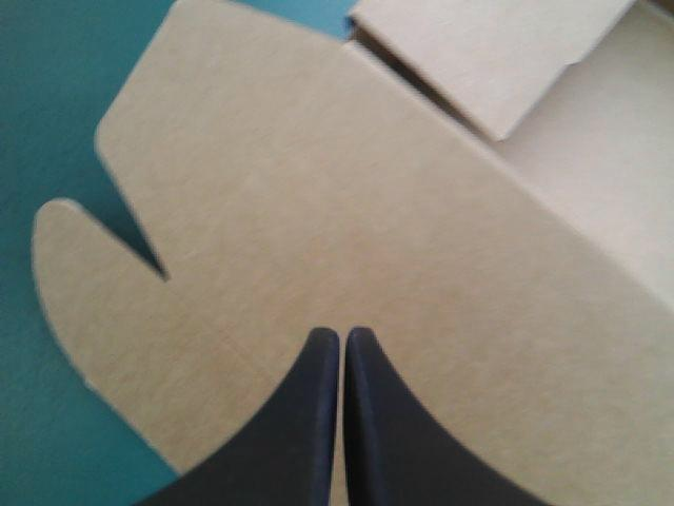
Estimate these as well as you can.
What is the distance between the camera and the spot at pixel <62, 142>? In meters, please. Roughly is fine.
0.38 m
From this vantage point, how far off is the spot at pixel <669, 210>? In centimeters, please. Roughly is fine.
34 cm
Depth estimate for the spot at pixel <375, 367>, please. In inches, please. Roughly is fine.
4 in
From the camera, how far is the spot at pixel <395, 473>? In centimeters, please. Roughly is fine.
7 cm
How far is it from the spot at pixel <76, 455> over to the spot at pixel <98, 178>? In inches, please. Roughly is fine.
7 in
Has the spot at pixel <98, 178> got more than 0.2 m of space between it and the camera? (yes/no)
yes
